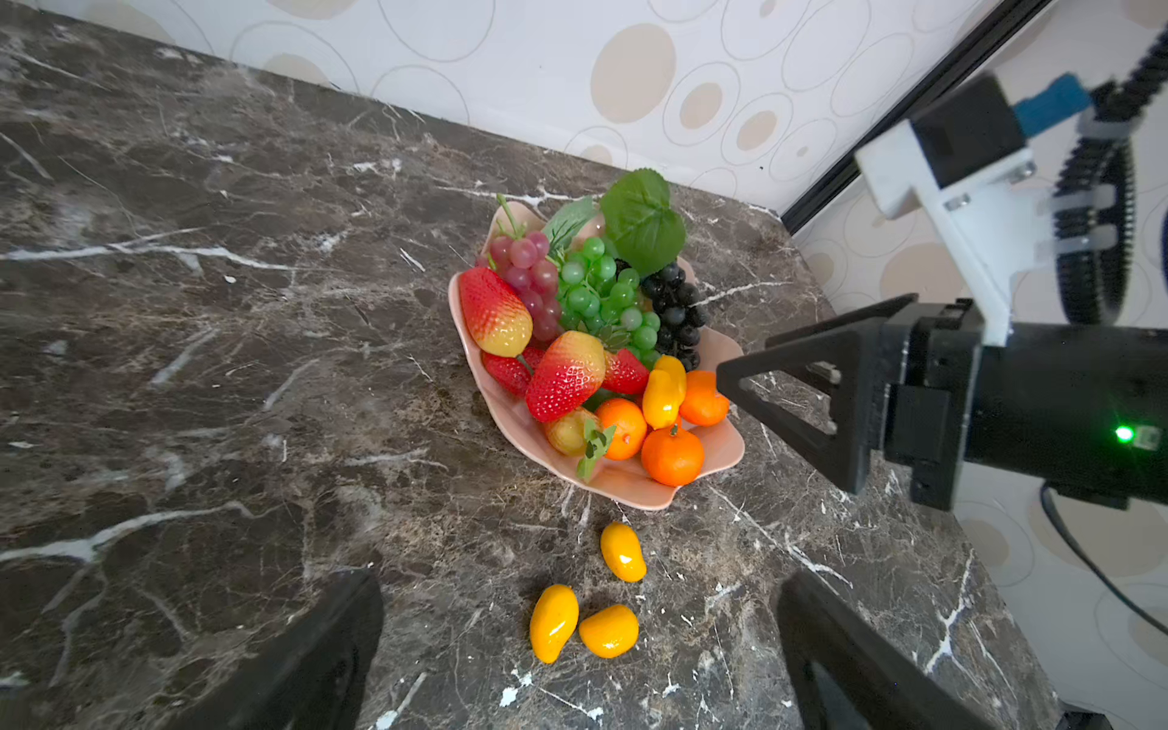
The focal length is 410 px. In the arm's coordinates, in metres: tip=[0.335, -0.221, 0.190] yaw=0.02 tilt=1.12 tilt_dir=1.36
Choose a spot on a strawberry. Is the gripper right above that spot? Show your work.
Strawberry: at (496, 315)
Spot straight below the gripper: (434, 639)
Gap right in the image ≈ -0.007 m (measured parallel to the ground, though from here the point appears right of the landing spot)
Gap up in the image ≈ 0.152 m
Image right, in the arm's axes = (cos(yaw), sin(yaw)) = (cos(0.02), sin(0.02)) = (1.000, 0.020)
Image up, in the arm's axes = (-sin(yaw), cos(yaw)) = (-0.020, 1.000)
Move = gap right × image right + gap up × image up = -0.007 × (1.000, 0.020) + 0.152 × (-0.020, 1.000) = (-0.010, 0.152) m
Goal = tip + move = (0.335, -0.221) + (-0.010, 0.152) = (0.325, -0.069) m
Distance to move = √((-0.010)² + 0.152²) = 0.152 m
Lined up (within 0.02 m)? 0.152 ≥ 0.02, so no
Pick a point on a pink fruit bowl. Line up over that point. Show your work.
Pink fruit bowl: at (622, 480)
Spot straight below the gripper: (434, 639)
Gap right in the image ≈ 0.099 m
Gap up in the image ≈ 0.084 m
Image right, in the arm's axes = (cos(yaw), sin(yaw)) = (cos(0.02), sin(0.02)) = (1.000, 0.020)
Image up, in the arm's axes = (-sin(yaw), cos(yaw)) = (-0.020, 1.000)
Move = gap right × image right + gap up × image up = 0.099 × (1.000, 0.020) + 0.084 × (-0.020, 1.000) = (0.097, 0.086) m
Goal = tip + move = (0.335, -0.221) + (0.097, 0.086) = (0.432, -0.135) m
Distance to move = √(0.097² + 0.086²) = 0.130 m
Already lined up (within 0.02 m)? 0.130 ≥ 0.02, so no
